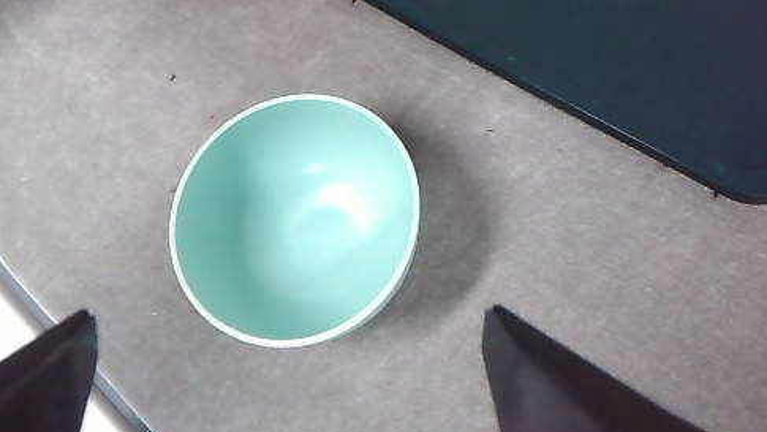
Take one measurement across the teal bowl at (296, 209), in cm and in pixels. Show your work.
Physical span: about 12.1 cm
Edges: (294, 95), (294, 345)
Span in the image = 345 - 95 = 250 px
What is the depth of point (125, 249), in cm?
41.0
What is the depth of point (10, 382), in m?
0.095
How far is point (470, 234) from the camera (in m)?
0.349
